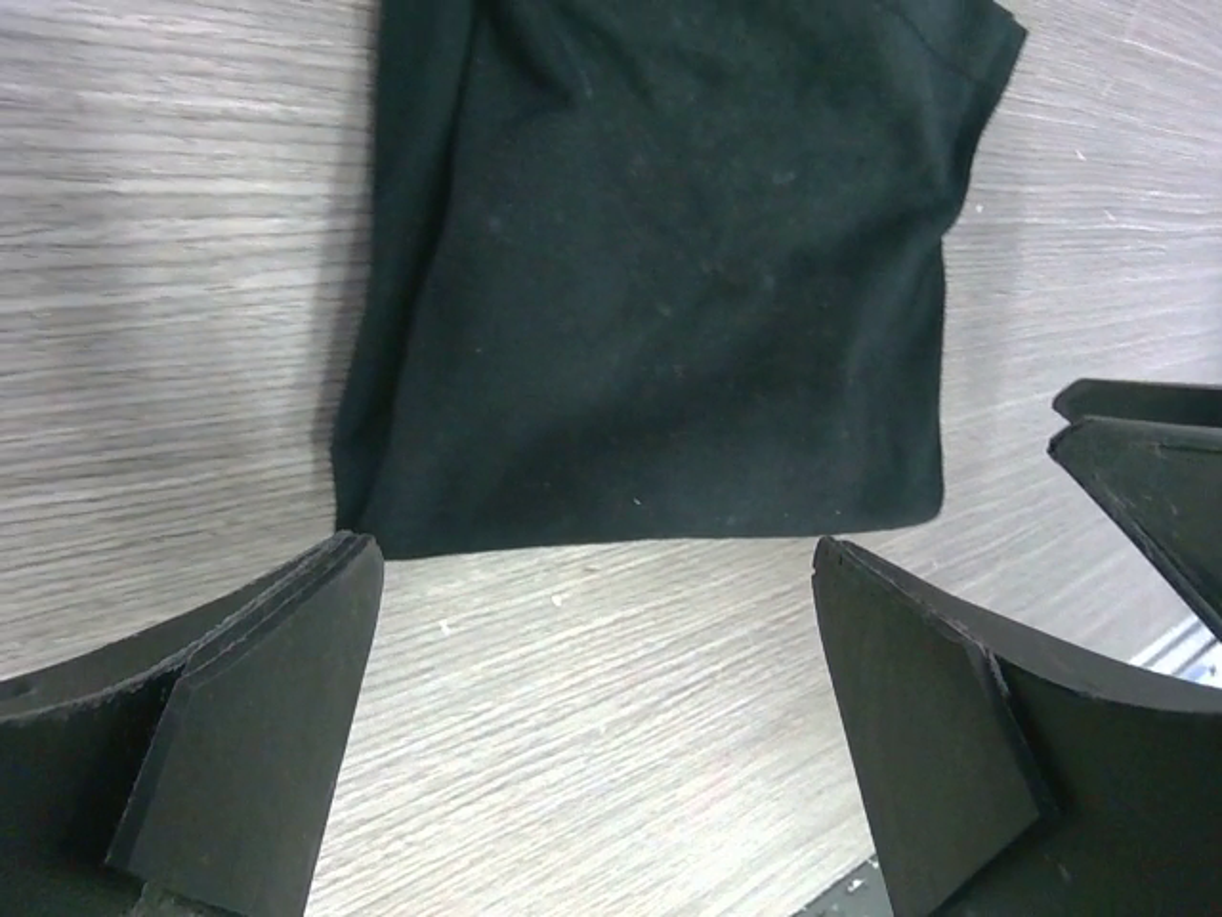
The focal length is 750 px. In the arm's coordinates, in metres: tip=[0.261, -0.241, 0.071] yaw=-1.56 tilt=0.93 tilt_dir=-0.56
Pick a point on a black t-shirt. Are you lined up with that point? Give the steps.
Black t-shirt: at (663, 218)
Spot straight below the gripper: (481, 514)
Gap right in the image ≈ 0.059 m
Gap up in the image ≈ 0.078 m
Image right, in the arm's axes = (cos(yaw), sin(yaw)) = (cos(-1.56), sin(-1.56)) = (0.011, -1.000)
Image up, in the arm's axes = (-sin(yaw), cos(yaw)) = (1.000, 0.011)
Move = gap right * image right + gap up * image up = 0.059 * (0.011, -1.000) + 0.078 * (1.000, 0.011) = (0.079, -0.058) m
Goal = tip + move = (0.261, -0.241) + (0.079, -0.058) = (0.340, -0.299) m
Distance to move = sqrt(0.079^2 + (-0.058)^2) = 0.098 m
Lined up (within 0.02 m)? 0.098 >= 0.02, so no
